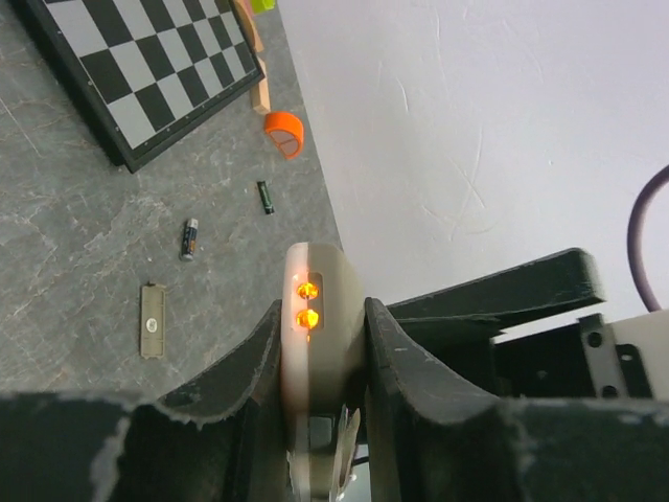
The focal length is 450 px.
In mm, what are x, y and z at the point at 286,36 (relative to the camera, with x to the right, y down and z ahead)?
(-84, -379, 795)

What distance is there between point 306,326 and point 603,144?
74.2cm

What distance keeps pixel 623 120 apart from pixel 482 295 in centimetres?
66.1

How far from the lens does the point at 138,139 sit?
36.0 cm

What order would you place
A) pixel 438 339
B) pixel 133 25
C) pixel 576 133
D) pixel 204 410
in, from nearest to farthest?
pixel 204 410
pixel 438 339
pixel 133 25
pixel 576 133

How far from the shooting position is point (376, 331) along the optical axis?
11.2cm

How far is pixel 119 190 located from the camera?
359 mm

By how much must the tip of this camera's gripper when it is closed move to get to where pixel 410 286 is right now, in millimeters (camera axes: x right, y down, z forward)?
(142, 46, 686)

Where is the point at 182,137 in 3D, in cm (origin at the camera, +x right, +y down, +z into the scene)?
(-13.8, -10.3, 41.0)

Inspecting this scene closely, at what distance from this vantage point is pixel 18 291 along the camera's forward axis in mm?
270

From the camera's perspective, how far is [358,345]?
114mm

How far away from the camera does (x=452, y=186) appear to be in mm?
775

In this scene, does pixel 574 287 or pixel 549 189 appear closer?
pixel 574 287

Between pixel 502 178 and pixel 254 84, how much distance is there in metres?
0.43

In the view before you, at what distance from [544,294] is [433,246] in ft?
2.12

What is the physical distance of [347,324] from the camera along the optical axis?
0.365ft

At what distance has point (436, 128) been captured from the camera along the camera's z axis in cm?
76.1

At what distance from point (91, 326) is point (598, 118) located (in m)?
0.73

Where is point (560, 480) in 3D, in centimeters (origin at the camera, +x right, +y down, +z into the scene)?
(1.5, 1.5, 3.0)

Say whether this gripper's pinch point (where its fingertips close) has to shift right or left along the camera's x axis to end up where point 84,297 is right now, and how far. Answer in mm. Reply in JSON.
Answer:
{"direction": "left", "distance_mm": 171}

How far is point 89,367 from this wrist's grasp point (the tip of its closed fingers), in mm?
233

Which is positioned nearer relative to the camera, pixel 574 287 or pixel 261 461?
pixel 261 461

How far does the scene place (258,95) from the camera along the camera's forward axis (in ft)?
1.97

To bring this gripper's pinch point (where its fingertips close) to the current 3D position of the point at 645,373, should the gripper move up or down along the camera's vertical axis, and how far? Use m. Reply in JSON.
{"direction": "down", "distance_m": 0.026}

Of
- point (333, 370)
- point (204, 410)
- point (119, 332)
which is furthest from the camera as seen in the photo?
point (119, 332)

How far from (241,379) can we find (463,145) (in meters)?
0.74
